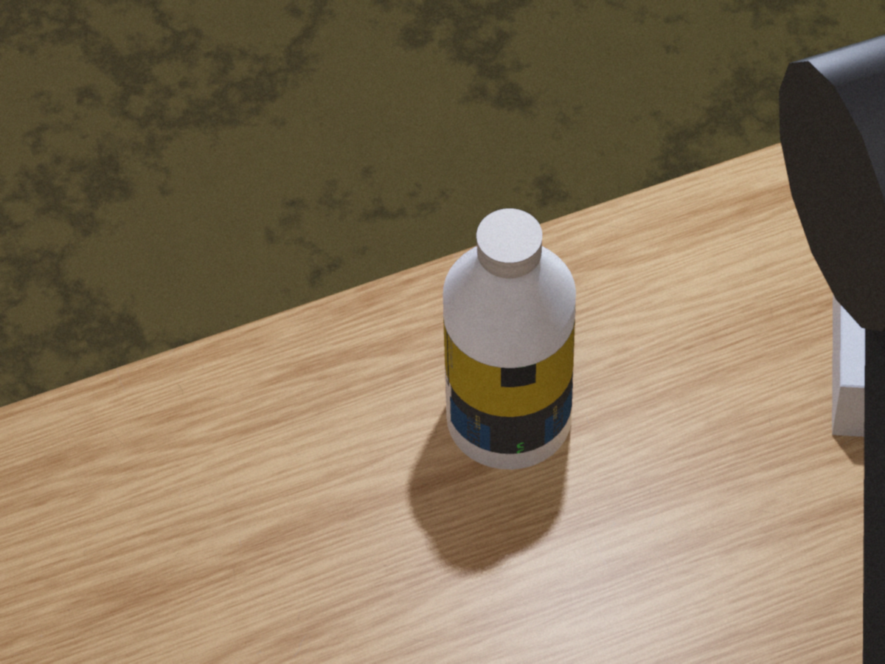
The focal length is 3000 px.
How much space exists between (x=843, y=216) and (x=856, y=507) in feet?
2.18

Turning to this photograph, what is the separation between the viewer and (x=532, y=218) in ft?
4.51

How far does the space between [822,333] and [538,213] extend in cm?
107.1

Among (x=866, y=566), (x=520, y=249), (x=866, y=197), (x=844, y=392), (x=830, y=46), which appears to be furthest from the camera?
(x=830, y=46)

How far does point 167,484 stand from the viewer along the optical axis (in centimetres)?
148.4

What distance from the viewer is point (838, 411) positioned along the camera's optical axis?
147.3 centimetres

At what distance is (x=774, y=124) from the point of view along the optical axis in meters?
2.63

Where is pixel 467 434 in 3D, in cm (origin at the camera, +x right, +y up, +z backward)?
(1.3, -5.1, -147.2)

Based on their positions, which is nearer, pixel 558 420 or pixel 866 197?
pixel 866 197

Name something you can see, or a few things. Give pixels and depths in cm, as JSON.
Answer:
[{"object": "bottle", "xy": [509, 345], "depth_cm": 139.3}]

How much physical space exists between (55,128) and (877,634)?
1.78 m

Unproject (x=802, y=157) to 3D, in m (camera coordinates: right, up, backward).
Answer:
(0.101, 0.049, -0.841)

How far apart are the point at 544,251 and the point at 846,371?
170mm

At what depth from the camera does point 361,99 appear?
2.66m

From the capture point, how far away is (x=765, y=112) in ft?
8.67

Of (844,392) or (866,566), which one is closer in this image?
(866,566)

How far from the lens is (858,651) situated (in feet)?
4.68

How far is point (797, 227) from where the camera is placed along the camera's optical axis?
1.56 metres
